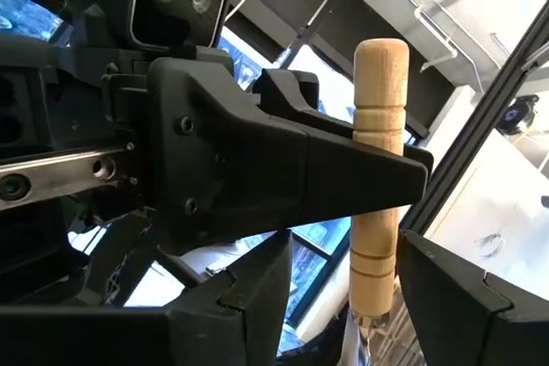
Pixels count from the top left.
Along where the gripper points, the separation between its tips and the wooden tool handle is 0.3 in.
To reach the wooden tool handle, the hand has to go right.
